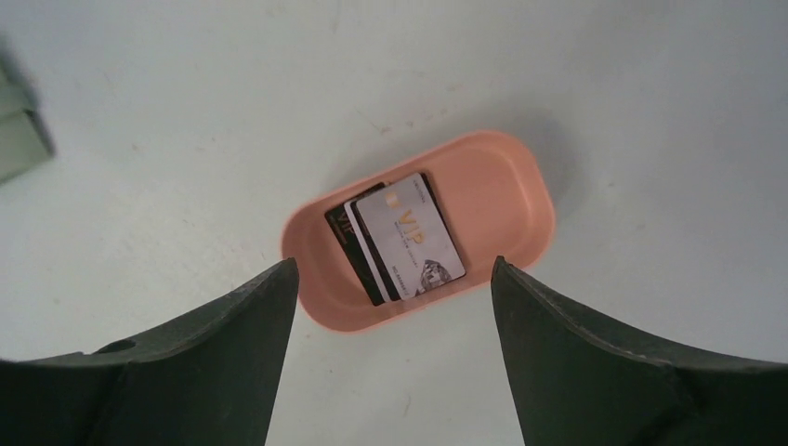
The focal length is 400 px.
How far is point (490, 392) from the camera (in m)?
0.328
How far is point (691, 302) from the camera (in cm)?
30.4
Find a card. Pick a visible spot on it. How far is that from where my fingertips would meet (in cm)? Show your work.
Where the fingertips would meet: pixel (393, 268), depth ≈ 14.9 cm
Card: pixel (398, 209), depth ≈ 30.8 cm
Forward = object depth - fingertip depth = 30.8 - 14.9 = 15.9 cm
Right of the fingertips ≈ 0.2 cm
Down from the fingertips ≈ -2.7 cm
Straight-line distance = sqrt(forward^2 + right^2 + down^2) = sqrt(15.9^2 + 0.2^2 + (-2.7)^2) = 16.1 cm
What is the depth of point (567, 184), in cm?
30.4
